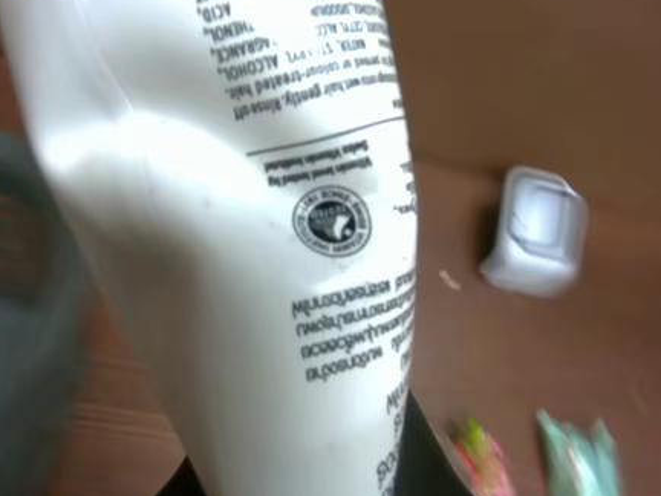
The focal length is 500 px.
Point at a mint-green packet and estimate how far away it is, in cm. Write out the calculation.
Position in the image: (582, 456)
Endpoints: (546, 461), (616, 452)
Apparent span = sqrt((616 - 546)**2 + (461 - 452)**2) = 71 px
True span ~ 7.6 cm
Depth = focal length * true span / apparent span = 500 * 7.6 / 71 = 53.5 cm
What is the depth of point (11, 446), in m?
0.423
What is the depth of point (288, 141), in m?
0.066
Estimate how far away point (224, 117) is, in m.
0.066
